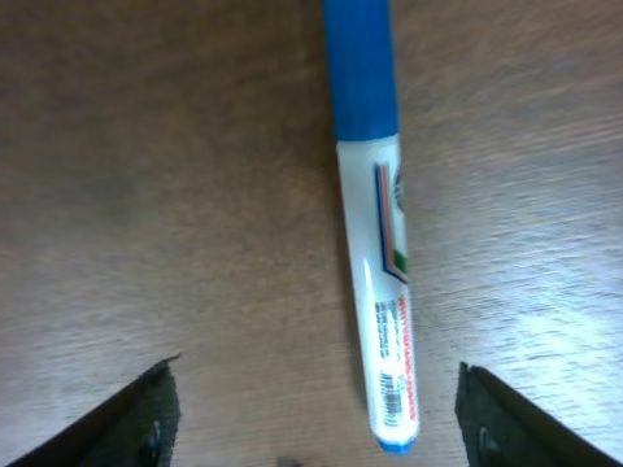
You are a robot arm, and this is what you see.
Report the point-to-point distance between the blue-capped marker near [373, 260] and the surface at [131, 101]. About 3.1 inches
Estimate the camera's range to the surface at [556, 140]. About 4.3 inches
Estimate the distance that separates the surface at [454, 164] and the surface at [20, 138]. About 4.8 inches
